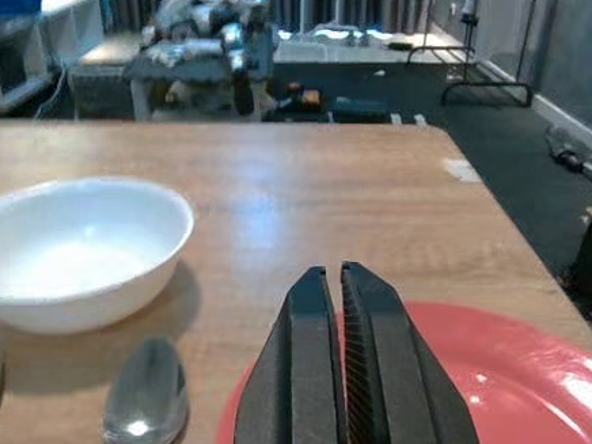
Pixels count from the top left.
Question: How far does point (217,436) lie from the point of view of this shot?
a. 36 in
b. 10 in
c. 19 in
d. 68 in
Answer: b. 10 in

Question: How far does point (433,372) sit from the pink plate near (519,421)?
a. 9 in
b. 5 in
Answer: a. 9 in

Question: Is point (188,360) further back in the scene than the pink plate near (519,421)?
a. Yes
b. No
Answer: a. Yes

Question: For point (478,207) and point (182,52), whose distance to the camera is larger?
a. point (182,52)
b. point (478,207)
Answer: a. point (182,52)

